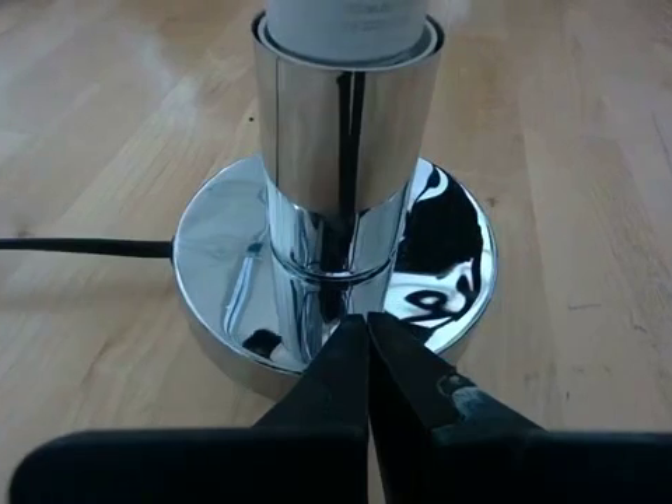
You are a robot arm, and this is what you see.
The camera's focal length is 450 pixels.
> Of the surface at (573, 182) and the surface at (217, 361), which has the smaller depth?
surface at (217, 361)
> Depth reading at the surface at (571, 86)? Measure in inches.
9.8
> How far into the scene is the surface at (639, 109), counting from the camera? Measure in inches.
9.2
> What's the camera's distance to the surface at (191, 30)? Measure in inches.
11.4
